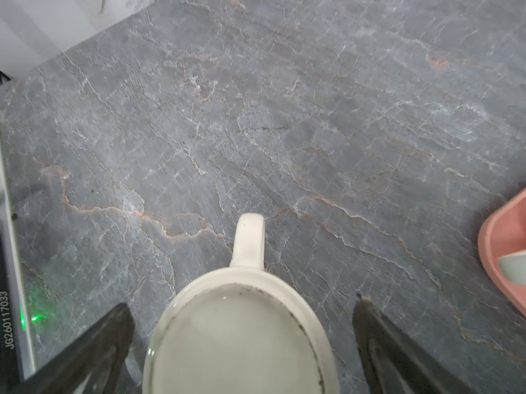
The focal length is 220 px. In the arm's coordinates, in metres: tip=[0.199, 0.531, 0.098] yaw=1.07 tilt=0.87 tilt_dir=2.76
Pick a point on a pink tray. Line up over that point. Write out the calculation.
Pink tray: pixel (503, 235)
Where the gripper would land: (239, 316)
Error right in the picture: about 0.179 m
Error up in the picture: about 0.042 m
Picture right, in the arm's axes = (cos(yaw), sin(yaw)) = (cos(1.07), sin(1.07)) = (0.480, 0.877)
Picture up, in the arm's axes = (-sin(yaw), cos(yaw)) = (-0.877, 0.480)
Move = error right * picture right + error up * picture up = 0.179 * (0.480, 0.877) + 0.042 * (-0.877, 0.480) = (0.049, 0.177) m
Goal = tip + move = (0.199, 0.531) + (0.049, 0.177) = (0.248, 0.708) m
Length of the move = sqrt(0.049^2 + 0.177^2) = 0.184 m
Already lined up (within 0.02 m)? 0.184 >= 0.02, so no
